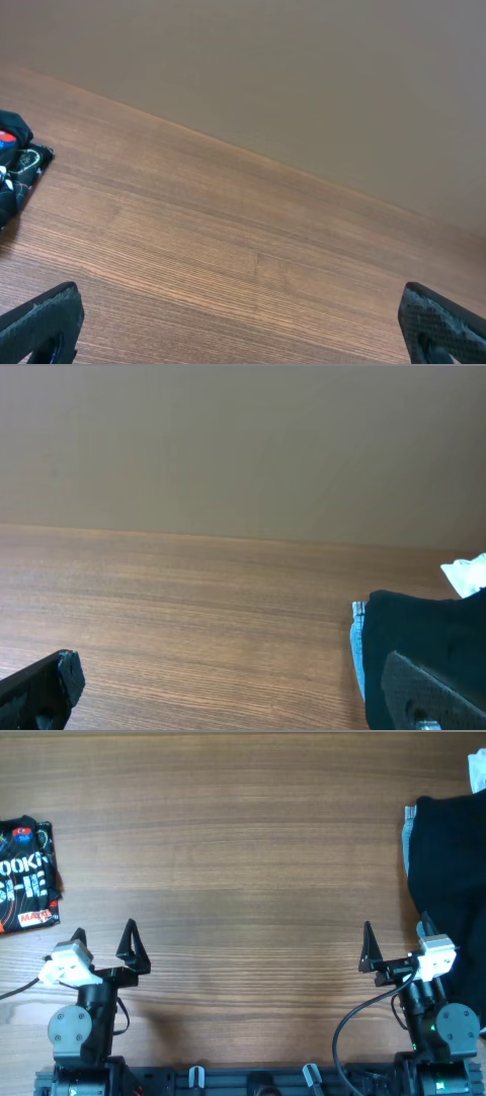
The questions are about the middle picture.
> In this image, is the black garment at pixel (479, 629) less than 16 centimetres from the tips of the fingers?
no
